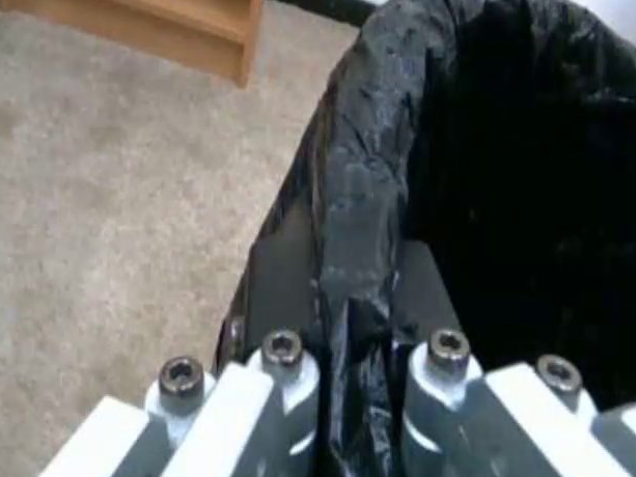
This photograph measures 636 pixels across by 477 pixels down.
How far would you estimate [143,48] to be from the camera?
79.1cm

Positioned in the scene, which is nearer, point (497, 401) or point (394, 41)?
point (497, 401)

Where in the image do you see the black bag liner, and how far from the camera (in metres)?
(354, 273), 0.100 metres

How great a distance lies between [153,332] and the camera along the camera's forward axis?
1.615 feet

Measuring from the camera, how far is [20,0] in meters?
0.750

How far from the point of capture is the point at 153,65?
0.775 metres

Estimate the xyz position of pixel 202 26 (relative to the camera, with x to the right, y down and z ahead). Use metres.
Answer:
(-0.180, -0.248, 0.773)

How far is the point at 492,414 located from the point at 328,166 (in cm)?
5.7

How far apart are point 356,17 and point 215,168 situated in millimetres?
550

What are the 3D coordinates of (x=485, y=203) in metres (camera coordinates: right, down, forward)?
(0.069, -0.011, 0.214)

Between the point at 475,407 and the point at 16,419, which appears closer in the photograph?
the point at 475,407

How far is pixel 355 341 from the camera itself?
0.308 ft

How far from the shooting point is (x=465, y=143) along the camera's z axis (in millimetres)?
192

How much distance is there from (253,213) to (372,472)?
0.567 metres

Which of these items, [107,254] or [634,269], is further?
[107,254]

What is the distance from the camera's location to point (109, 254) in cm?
53.2

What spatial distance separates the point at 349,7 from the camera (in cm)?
107.7

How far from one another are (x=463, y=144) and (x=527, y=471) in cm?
13.4
